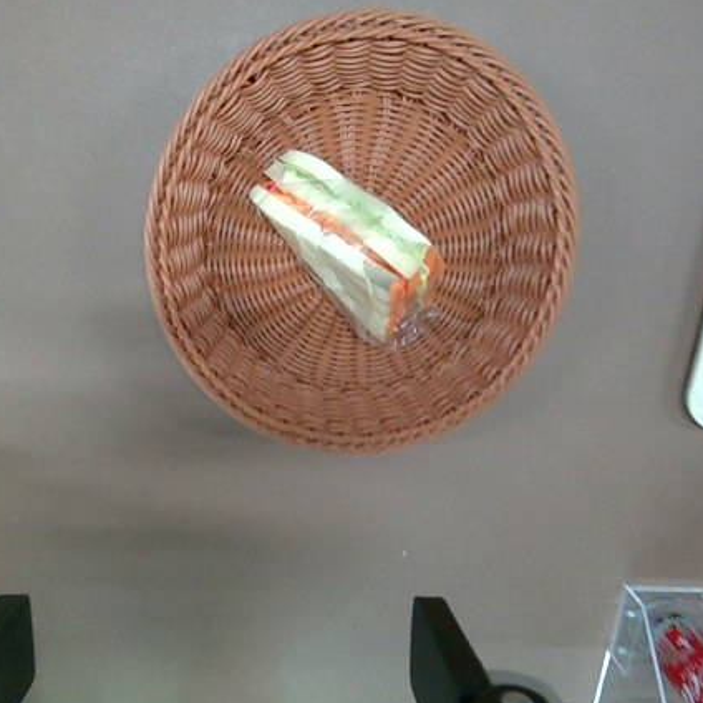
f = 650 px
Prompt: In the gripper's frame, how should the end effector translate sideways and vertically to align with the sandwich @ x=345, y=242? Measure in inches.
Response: 2.2 inches to the right, then 4.3 inches up

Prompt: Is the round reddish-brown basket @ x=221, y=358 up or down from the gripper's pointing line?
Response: up

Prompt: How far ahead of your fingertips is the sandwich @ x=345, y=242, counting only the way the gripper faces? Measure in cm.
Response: 24.6 centimeters

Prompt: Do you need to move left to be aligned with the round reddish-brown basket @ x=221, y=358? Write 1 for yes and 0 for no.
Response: 1

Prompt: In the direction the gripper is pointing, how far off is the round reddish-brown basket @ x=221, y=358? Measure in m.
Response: 0.328 meters

